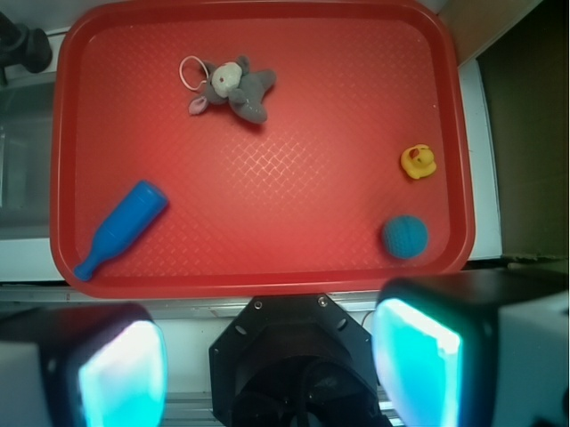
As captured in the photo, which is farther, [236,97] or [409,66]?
[409,66]

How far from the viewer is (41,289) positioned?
0.28m

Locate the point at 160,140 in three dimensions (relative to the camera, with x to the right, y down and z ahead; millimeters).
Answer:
(-107, -76, 284)

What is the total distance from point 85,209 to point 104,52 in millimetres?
164

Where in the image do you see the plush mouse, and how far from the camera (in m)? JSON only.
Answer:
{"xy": [232, 87], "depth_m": 0.249}

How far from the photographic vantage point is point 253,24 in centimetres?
29.3

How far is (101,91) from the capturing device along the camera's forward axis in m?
0.29

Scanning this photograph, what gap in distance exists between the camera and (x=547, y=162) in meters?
0.23

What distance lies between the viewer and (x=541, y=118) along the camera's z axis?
0.23 m

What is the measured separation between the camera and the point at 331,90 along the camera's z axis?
0.954 ft

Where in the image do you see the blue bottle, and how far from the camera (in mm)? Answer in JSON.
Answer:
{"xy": [120, 229], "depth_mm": 254}

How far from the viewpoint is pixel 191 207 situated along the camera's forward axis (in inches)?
11.06

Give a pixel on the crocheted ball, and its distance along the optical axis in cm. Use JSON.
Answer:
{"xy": [405, 237], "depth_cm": 25.7}

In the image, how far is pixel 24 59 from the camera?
0.28 meters

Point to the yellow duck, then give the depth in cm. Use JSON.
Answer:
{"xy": [418, 160], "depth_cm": 27.7}

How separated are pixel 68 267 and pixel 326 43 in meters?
0.33

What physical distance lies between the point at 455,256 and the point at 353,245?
0.320ft

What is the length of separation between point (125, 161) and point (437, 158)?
0.31 meters

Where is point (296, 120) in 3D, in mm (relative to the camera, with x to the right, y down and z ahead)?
(25, -96, 288)
